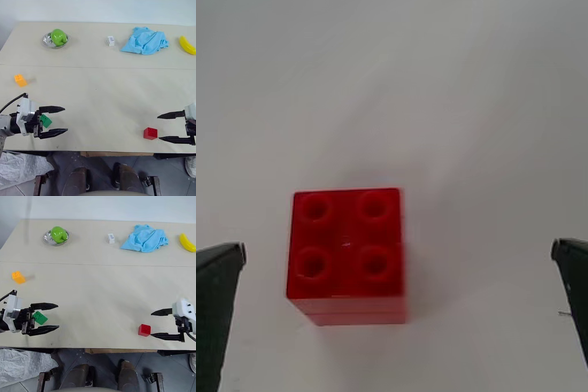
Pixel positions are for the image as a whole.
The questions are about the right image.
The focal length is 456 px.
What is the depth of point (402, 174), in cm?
17.4
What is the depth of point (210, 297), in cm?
8.2
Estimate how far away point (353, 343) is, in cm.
14.5
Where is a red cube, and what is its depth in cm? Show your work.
Pixel: (348, 255)
Endpoints: (288, 258), (404, 255)
Apparent span = √((404 - 288)² + (258 - 255)²) = 116 px
True span ≈ 3.1 cm
Depth = focal length · true span / apparent span = 456 · 3.1 / 116 = 12.2 cm
